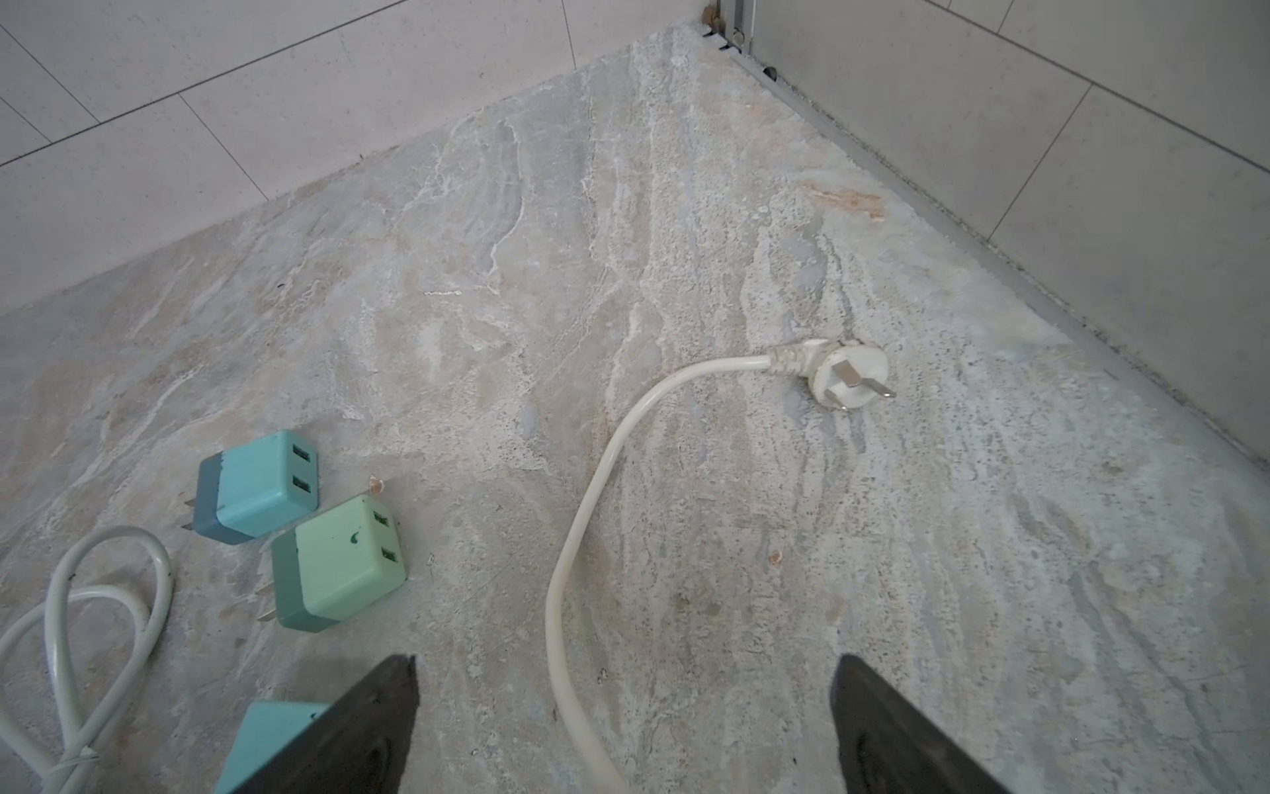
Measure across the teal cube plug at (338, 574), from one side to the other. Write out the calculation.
True span ≈ 4.4 cm
Edges: (311, 518), (357, 611)
Apparent span = sqrt((357 - 311)^2 + (611 - 518)^2) = 104 px
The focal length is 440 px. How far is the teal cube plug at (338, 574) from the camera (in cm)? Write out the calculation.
Distance = focal length * true span / apparent span = 440 * 4.4 / 104 = 18.6 cm
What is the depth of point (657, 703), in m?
0.173
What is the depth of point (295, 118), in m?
0.379
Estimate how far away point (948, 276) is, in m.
0.238
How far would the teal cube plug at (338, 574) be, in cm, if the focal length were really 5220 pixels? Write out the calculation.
Distance = focal length * true span / apparent span = 5220 * 4.4 / 104 = 220.8 cm
